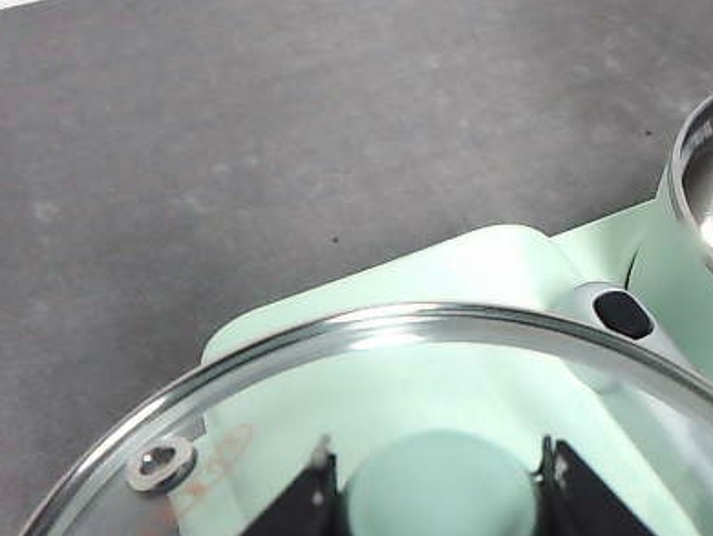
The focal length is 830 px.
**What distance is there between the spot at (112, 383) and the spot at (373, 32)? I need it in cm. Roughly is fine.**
roughly 31 centimetres

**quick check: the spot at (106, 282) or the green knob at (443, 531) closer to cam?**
the green knob at (443, 531)

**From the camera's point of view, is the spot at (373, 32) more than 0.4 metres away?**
yep

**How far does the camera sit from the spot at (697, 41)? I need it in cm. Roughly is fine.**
roughly 59 centimetres

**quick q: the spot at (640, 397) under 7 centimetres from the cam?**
nope

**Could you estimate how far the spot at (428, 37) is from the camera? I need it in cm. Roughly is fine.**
roughly 59 centimetres

